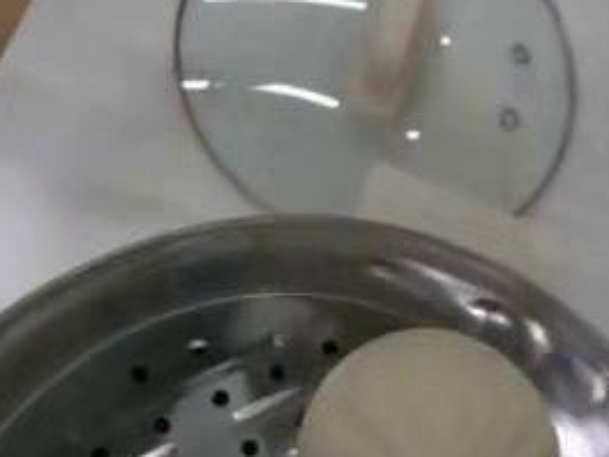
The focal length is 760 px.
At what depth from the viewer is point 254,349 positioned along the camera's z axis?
31.4 cm

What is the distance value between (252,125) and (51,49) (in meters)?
0.14

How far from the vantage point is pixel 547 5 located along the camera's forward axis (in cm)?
57.3

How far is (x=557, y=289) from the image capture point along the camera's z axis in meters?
0.49

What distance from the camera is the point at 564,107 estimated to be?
1.780 ft

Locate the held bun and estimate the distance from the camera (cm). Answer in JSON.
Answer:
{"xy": [420, 439], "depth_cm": 20.9}

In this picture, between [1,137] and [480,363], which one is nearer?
[480,363]

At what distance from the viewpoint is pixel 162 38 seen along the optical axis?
533mm

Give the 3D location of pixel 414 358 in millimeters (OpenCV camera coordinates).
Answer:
(33, 39, 222)

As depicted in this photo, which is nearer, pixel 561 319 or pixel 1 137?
pixel 561 319

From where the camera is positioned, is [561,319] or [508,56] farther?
[508,56]

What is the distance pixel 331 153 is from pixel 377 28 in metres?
0.09

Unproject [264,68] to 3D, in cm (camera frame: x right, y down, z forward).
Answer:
(-2.5, -10.7, 53.1)

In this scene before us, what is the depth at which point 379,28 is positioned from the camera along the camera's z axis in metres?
0.48

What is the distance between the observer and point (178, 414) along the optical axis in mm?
303

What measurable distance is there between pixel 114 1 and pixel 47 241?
6.84 inches

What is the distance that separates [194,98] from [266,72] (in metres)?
0.05

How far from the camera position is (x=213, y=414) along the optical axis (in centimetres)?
30.4
